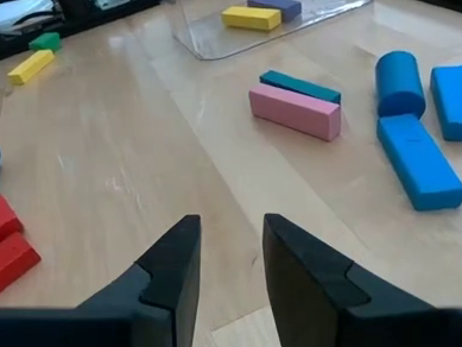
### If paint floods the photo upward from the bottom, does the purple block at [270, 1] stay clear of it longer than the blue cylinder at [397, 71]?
Yes

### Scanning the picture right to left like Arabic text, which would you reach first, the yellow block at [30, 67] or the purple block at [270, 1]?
The purple block

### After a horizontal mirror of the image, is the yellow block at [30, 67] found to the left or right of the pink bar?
Right

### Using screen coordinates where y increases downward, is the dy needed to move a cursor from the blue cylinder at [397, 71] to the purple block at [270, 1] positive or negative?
Negative

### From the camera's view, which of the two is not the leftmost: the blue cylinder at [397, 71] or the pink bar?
The blue cylinder

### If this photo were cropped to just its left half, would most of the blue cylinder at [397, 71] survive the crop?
No

